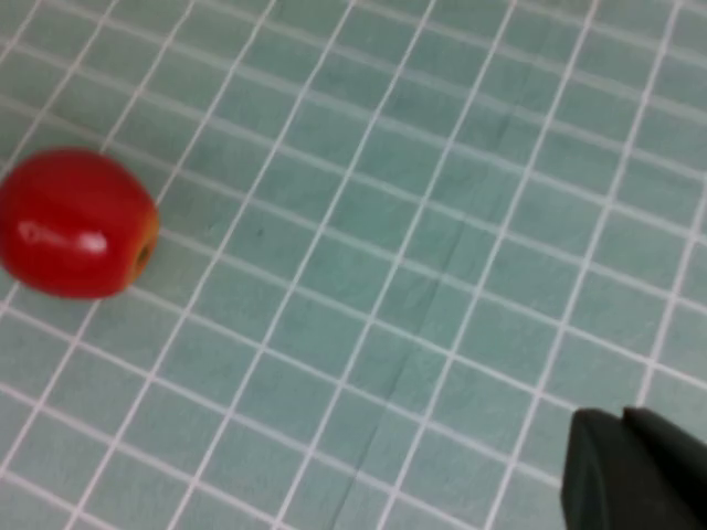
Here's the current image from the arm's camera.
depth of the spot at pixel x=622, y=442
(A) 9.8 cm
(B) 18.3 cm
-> (A)
